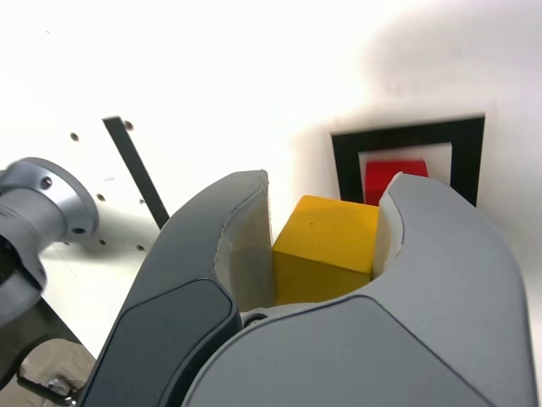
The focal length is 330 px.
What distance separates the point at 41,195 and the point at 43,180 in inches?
0.60

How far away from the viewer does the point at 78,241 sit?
0.38 meters

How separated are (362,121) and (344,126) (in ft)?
0.04

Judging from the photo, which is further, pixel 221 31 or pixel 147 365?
pixel 221 31

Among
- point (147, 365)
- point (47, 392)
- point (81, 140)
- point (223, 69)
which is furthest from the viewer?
point (47, 392)

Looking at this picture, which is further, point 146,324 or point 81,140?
point 81,140

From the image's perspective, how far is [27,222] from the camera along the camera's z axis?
30.4 cm

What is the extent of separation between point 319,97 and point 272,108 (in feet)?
0.12

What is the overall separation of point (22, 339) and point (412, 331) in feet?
5.06

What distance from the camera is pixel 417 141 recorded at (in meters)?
0.23

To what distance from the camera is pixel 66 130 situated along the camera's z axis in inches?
11.85

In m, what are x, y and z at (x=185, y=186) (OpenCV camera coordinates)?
(-0.076, -0.016, 0.302)

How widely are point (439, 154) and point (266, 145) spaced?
0.12 m

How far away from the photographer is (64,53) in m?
0.26

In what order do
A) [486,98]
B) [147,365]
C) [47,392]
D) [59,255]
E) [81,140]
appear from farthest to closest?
[47,392], [59,255], [81,140], [486,98], [147,365]

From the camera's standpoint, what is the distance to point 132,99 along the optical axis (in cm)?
26.5

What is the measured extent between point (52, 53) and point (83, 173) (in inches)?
4.40

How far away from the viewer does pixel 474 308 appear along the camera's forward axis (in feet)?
0.19

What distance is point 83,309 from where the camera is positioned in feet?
1.61

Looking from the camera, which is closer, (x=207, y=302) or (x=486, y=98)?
(x=207, y=302)

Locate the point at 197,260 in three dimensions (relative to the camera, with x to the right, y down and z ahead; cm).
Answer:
(-1.7, 1.4, 7.9)

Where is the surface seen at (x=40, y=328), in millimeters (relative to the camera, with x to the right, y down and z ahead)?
(-885, 482, 1269)

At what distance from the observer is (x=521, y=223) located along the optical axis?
240mm
